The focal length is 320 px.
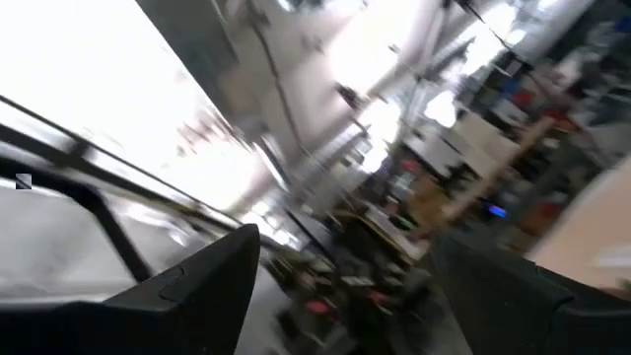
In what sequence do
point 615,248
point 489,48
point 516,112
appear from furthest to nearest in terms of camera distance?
point 489,48 > point 516,112 > point 615,248

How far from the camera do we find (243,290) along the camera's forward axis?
8.9cm

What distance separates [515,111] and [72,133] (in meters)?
3.133

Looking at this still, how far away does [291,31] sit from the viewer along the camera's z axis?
2199 millimetres

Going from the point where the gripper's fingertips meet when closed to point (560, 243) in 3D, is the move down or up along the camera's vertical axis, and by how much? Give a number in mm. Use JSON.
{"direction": "down", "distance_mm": 189}

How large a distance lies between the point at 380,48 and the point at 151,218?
8.815ft

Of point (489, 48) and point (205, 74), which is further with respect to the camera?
point (489, 48)

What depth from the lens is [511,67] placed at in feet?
10.161

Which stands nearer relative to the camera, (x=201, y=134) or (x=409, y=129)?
(x=201, y=134)

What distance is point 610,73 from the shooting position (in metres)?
2.510

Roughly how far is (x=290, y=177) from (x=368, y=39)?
1719 millimetres

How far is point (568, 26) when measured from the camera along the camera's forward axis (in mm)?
2773

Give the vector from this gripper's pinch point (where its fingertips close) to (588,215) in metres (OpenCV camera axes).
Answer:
(0.891, 0.101, 0.944)

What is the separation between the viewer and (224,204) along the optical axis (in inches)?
116.04

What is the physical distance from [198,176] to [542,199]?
2.520 m

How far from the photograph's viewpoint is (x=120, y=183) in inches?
62.36

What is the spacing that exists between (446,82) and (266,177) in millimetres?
2319

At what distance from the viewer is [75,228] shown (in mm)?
2196

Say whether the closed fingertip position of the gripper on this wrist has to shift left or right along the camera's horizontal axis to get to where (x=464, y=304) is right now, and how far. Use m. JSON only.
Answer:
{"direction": "right", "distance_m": 0.032}

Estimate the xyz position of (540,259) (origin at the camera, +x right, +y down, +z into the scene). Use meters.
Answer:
(0.742, 0.266, 1.051)

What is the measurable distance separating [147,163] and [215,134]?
0.500 metres

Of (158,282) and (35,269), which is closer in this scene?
(158,282)

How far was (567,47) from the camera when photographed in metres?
2.740

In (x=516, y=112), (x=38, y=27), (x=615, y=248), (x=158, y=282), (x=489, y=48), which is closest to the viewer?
(x=158, y=282)

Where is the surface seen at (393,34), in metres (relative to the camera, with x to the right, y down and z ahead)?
(0.774, -1.452, 3.192)

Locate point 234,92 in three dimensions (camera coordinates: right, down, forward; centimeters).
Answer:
(-55.8, -59.1, 217.4)

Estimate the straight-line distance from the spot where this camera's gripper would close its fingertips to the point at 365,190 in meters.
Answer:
3.870
